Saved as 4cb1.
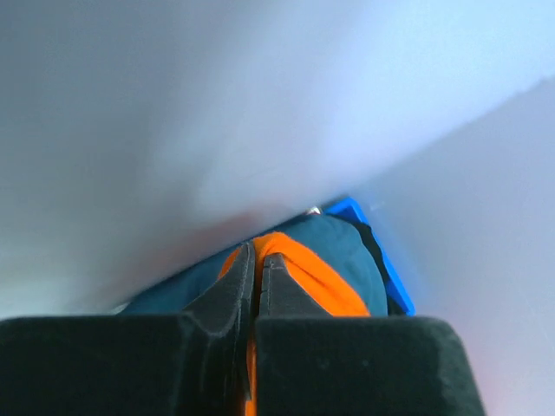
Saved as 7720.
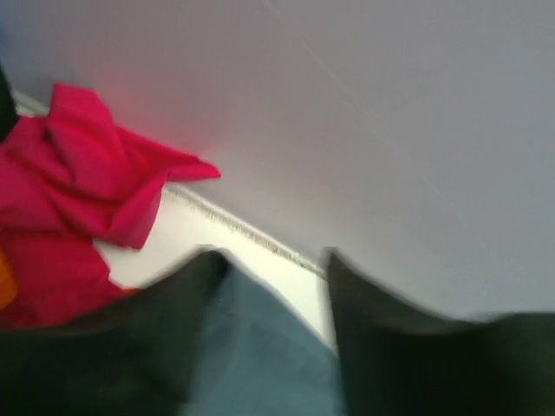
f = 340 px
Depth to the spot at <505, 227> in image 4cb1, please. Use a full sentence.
Along the camera's viewing axis, the spot at <505, 227> in image 4cb1 is 35.9cm out.
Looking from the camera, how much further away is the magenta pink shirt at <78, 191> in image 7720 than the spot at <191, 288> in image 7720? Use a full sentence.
The extra depth of the magenta pink shirt at <78, 191> in image 7720 over the spot at <191, 288> in image 7720 is 15.8cm.
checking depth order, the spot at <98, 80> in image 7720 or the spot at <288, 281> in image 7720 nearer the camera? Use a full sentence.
Weighing the spot at <98, 80> in image 7720 against the spot at <288, 281> in image 7720 for camera distance, the nearer is the spot at <98, 80> in image 7720.
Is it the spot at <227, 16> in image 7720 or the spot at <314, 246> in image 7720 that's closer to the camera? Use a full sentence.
Depth-wise, of the spot at <227, 16> in image 7720 and the spot at <314, 246> in image 7720, the nearer is the spot at <227, 16> in image 7720.
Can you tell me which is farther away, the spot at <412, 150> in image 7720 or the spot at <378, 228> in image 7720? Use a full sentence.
Depth comparison of the spot at <412, 150> in image 7720 and the spot at <378, 228> in image 7720: the farther is the spot at <378, 228> in image 7720.
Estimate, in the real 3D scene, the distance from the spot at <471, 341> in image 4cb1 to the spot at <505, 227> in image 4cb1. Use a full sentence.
A straight line from the spot at <471, 341> in image 4cb1 to the spot at <505, 227> in image 4cb1 would be 18.3cm long.
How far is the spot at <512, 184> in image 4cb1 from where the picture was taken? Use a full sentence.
The range from the camera to the spot at <512, 184> in image 4cb1 is 33.7cm.
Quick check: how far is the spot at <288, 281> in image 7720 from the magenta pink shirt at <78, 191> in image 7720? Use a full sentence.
From the spot at <288, 281> in image 7720 to the magenta pink shirt at <78, 191> in image 7720 it is 31.7cm.
